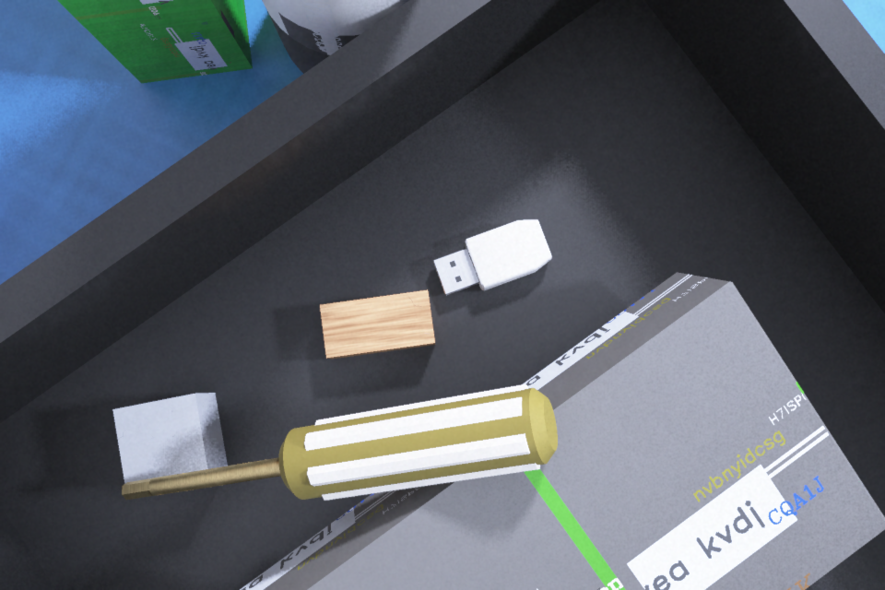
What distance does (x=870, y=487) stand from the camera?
0.312m

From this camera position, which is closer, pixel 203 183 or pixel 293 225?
pixel 203 183

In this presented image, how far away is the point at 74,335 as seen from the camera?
280 millimetres

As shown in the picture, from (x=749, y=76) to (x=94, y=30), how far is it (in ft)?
0.653

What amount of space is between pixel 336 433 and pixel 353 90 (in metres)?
0.091

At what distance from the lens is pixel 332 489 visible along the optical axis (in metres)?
0.258

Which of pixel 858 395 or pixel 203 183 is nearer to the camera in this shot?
pixel 203 183

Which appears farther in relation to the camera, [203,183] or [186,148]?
[186,148]

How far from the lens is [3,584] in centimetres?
28.4

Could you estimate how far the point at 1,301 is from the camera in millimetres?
246

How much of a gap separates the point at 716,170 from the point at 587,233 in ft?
0.161

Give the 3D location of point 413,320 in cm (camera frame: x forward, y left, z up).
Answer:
(30.4, 0.9, -0.8)

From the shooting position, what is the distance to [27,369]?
0.921 feet

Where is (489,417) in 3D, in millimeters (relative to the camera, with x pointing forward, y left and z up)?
(242, -12, -31)

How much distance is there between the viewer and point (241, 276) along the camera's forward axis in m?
0.319

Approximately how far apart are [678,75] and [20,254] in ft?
0.762

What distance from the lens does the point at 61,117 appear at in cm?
32.8
